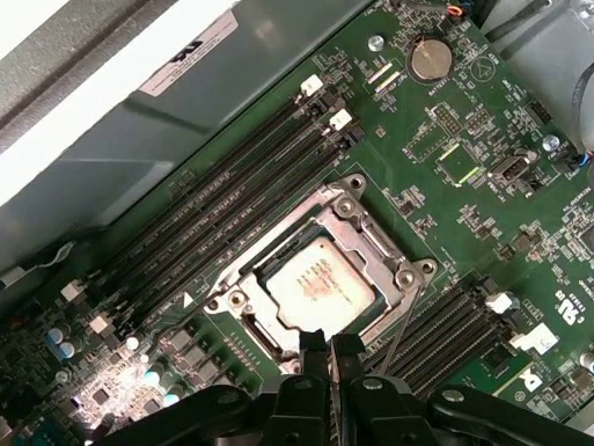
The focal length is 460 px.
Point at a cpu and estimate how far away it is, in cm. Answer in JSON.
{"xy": [317, 285], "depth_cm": 22.1}
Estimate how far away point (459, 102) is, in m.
0.227
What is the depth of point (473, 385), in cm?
23.0
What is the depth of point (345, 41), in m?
0.226
